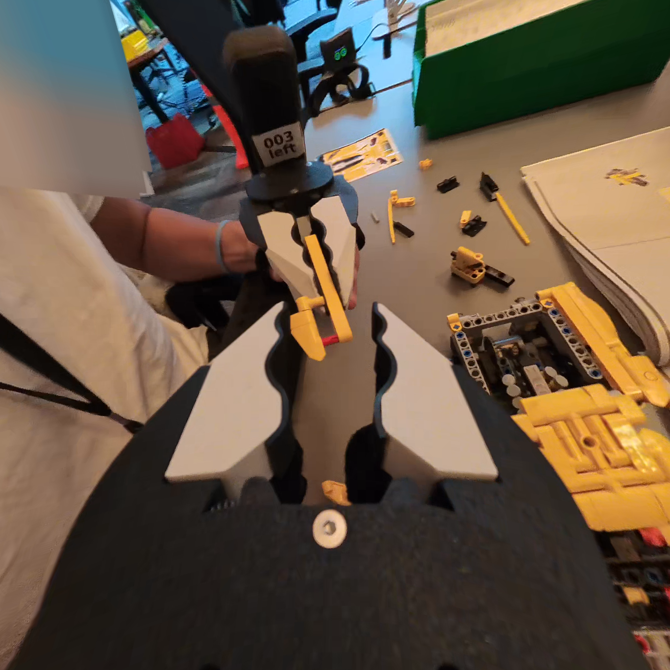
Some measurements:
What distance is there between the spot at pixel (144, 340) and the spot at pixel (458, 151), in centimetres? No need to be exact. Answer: 47 cm.
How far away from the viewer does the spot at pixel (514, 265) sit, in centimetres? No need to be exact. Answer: 28 cm.
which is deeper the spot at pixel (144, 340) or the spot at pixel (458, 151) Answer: The spot at pixel (458, 151).
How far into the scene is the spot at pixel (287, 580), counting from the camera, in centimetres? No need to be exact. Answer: 4 cm.
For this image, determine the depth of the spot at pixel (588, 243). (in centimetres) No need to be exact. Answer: 25 cm.
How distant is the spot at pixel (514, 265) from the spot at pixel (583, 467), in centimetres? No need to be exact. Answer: 20 cm.
